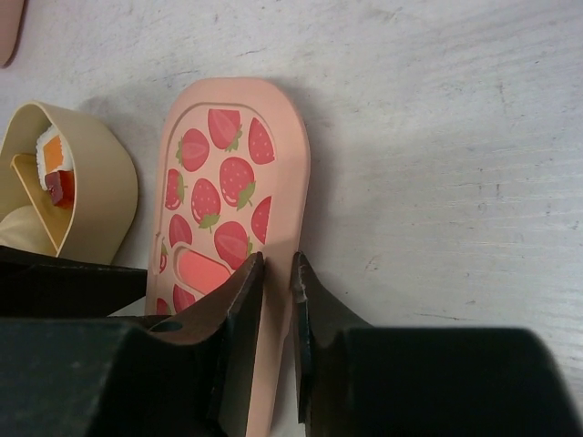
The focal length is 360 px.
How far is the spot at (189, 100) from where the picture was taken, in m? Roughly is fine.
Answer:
0.18
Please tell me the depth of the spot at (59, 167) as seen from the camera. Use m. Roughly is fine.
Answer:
0.23
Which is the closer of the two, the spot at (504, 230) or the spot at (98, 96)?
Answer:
spot at (504, 230)
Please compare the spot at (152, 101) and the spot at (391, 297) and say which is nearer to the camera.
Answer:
spot at (391, 297)
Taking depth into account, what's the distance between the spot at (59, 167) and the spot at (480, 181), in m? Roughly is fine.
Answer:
0.24
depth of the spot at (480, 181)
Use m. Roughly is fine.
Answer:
0.13
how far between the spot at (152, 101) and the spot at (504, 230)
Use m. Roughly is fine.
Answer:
0.20
